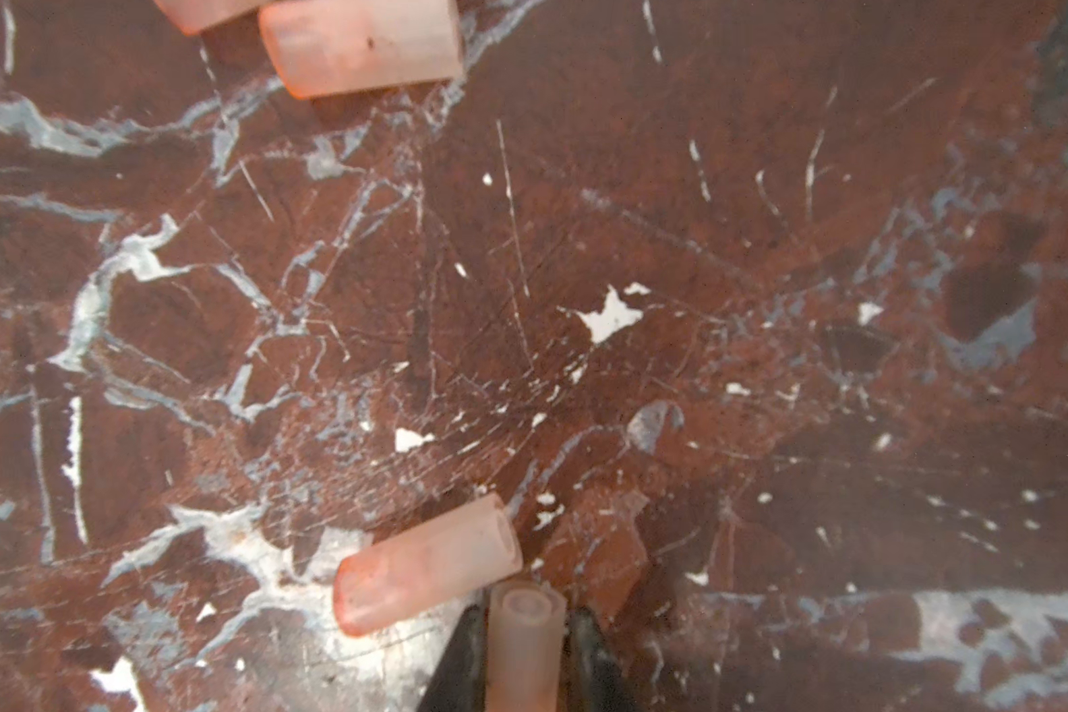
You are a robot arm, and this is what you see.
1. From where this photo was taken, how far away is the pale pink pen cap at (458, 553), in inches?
About 3.6 inches.
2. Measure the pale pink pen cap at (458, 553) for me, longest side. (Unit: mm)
Approximately 41 millimeters.
